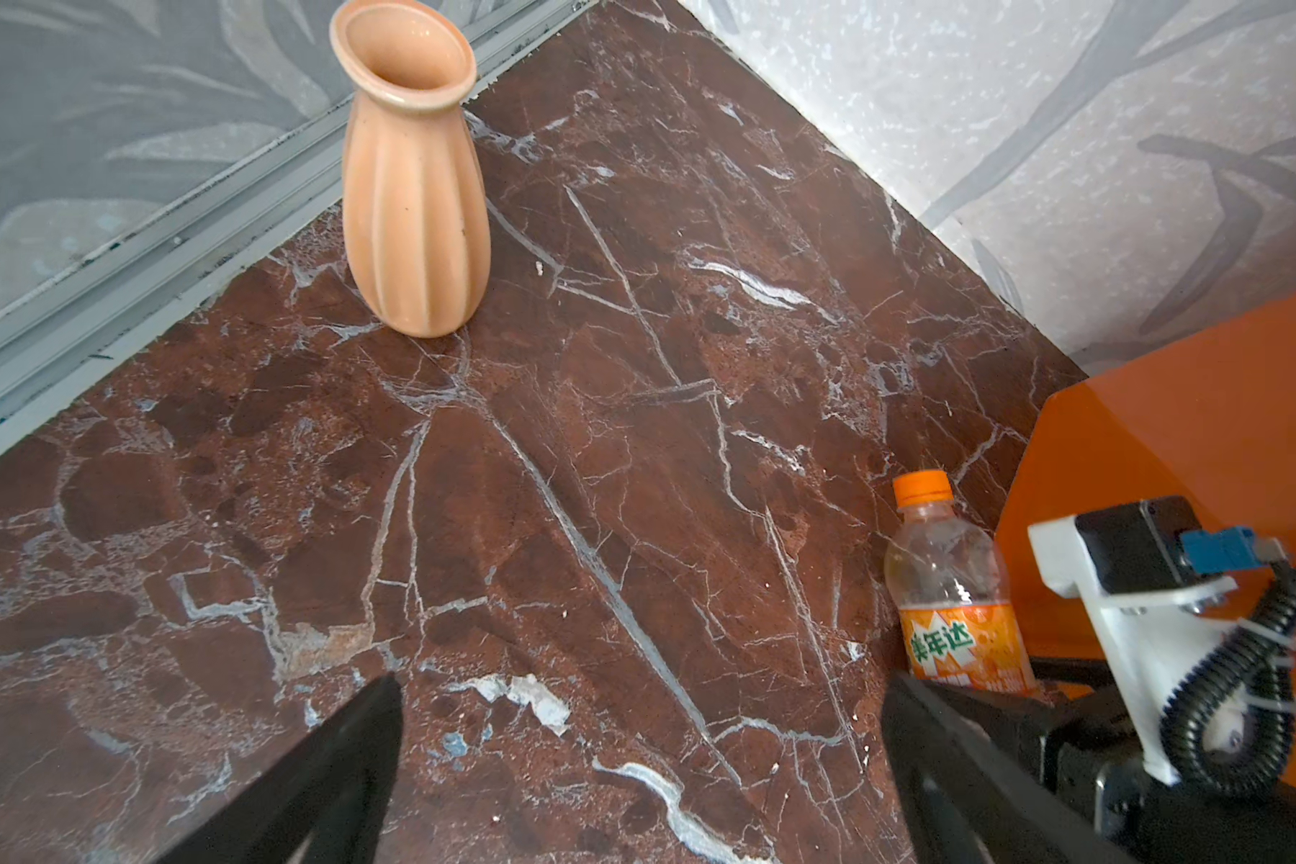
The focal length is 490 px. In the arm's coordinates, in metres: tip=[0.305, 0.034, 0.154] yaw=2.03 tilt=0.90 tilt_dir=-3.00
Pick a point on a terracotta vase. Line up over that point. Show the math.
Terracotta vase: pixel (410, 169)
Spot straight below the gripper: (519, 668)
Gap right in the picture ≈ -0.063 m
Gap up in the picture ≈ 0.147 m
Picture right, in the arm's axes = (cos(yaw), sin(yaw)) = (cos(2.03), sin(2.03)) = (-0.443, 0.896)
Picture up, in the arm's axes = (-sin(yaw), cos(yaw)) = (-0.896, -0.443)
Move = gap right × picture right + gap up × picture up = -0.063 × (-0.443, 0.896) + 0.147 × (-0.896, -0.443) = (-0.104, -0.122) m
Goal = tip + move = (0.305, 0.034) + (-0.104, -0.122) = (0.201, -0.088) m
Length of the move = √((-0.104)² + (-0.122)²) = 0.160 m
Already lined up (within 0.02 m)? 0.160 ≥ 0.02, so no
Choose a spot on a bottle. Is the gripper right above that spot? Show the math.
Bottle: pixel (942, 562)
Spot straight below the gripper: (519, 668)
Gap right in the picture ≈ 0.224 m
Gap up in the picture ≈ 0.047 m
Picture right, in the arm's axes = (cos(yaw), sin(yaw)) = (cos(2.03), sin(2.03)) = (-0.443, 0.896)
Picture up, in the arm's axes = (-sin(yaw), cos(yaw)) = (-0.896, -0.443)
Move = gap right × picture right + gap up × picture up = 0.224 × (-0.443, 0.896) + 0.047 × (-0.896, -0.443) = (-0.141, 0.180) m
Goal = tip + move = (0.305, 0.034) + (-0.141, 0.180) = (0.164, 0.214) m
Length of the move = √((-0.141)² + 0.180²) = 0.229 m
Lined up (within 0.02 m)? 0.229 ≥ 0.02, so no
